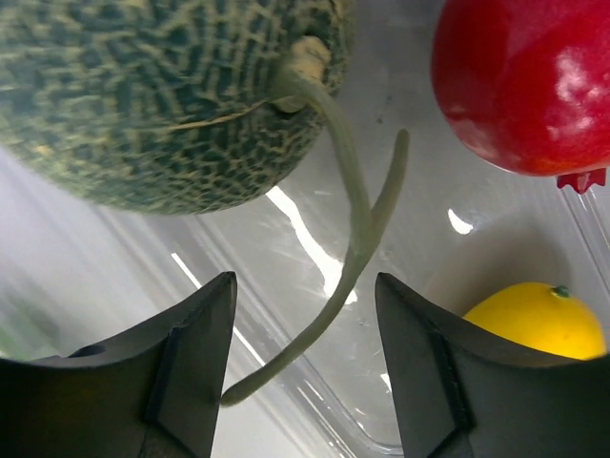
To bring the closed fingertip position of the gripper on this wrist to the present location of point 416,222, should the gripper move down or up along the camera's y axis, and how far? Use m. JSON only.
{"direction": "up", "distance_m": 0.025}

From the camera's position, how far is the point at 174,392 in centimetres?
8.1

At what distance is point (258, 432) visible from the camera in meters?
0.30

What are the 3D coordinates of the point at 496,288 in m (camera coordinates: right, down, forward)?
(0.100, 0.030, 0.198)

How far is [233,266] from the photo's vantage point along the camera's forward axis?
0.23 m

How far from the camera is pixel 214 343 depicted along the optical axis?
0.375 ft

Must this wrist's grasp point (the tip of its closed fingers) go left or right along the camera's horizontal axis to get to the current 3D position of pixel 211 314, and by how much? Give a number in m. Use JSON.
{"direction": "left", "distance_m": 0.027}

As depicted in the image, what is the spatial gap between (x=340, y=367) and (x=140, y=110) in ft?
0.70

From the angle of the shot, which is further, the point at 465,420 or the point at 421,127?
the point at 421,127

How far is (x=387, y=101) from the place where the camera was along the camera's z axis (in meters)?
0.17

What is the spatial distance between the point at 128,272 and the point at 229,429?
156mm

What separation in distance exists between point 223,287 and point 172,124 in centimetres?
6.2

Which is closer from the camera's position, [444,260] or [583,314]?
[583,314]

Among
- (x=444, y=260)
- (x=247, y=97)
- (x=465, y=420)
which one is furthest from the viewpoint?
(x=444, y=260)

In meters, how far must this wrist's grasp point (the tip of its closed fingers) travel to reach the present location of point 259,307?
0.10

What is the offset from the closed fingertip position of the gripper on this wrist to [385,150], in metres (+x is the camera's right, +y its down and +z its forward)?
(0.039, -0.059, 0.030)

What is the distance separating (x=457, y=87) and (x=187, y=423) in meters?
0.12

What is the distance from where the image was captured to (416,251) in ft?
0.65

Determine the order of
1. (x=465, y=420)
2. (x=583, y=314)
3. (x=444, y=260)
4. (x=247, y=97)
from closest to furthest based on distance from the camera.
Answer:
1. (x=465, y=420)
2. (x=247, y=97)
3. (x=583, y=314)
4. (x=444, y=260)

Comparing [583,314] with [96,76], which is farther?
[583,314]

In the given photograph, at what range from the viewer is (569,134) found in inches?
3.87

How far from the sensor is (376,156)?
0.18 metres

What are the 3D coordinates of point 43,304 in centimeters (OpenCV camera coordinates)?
(-20.9, 5.6, 29.0)

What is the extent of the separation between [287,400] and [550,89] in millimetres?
252

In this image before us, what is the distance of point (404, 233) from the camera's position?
0.20 metres

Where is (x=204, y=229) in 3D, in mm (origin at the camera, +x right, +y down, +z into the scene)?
(-62, -2, 223)

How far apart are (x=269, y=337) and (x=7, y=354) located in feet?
0.86
